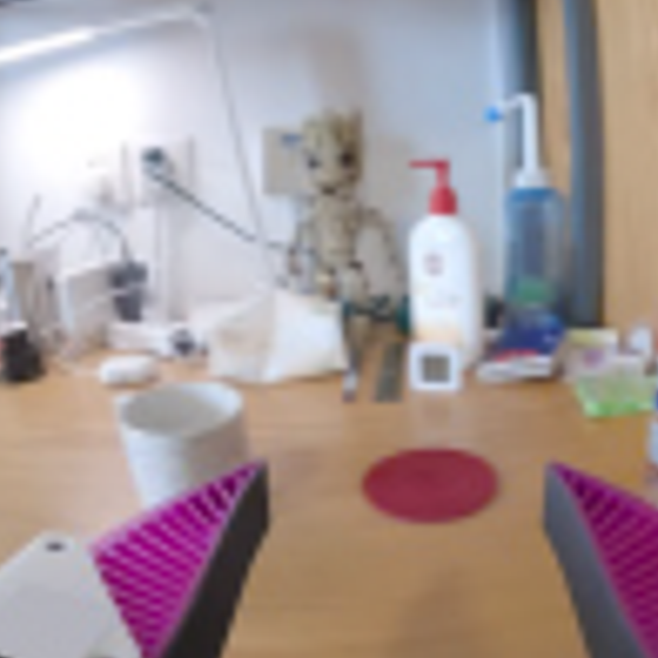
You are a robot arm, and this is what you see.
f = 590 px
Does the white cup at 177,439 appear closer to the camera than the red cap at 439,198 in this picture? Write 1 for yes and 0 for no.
1

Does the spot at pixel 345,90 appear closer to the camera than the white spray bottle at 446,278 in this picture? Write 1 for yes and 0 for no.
0

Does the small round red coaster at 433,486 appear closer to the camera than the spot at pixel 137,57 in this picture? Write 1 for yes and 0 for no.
1

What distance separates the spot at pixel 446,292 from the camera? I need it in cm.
54.1 cm.

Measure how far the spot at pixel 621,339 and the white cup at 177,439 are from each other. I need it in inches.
17.7 in.

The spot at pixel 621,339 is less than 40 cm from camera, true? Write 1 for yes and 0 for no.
0

